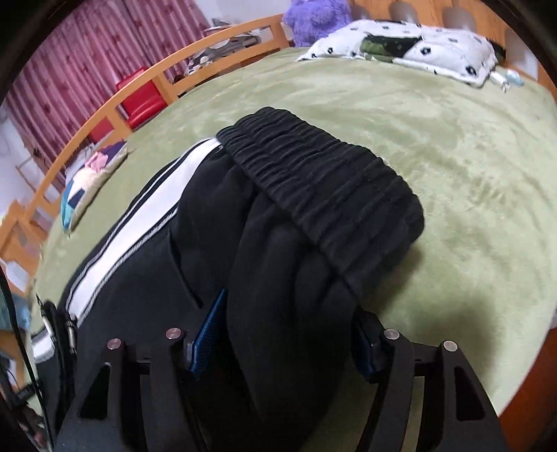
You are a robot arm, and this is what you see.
- the spot at (305, 370) camera depth (cm): 7.5
- Euclidean the spot at (368, 208)–the spot at (261, 96) (cm): 41.2
- z offset the spot at (265, 59) from the spot at (261, 96) (cm): 39.7
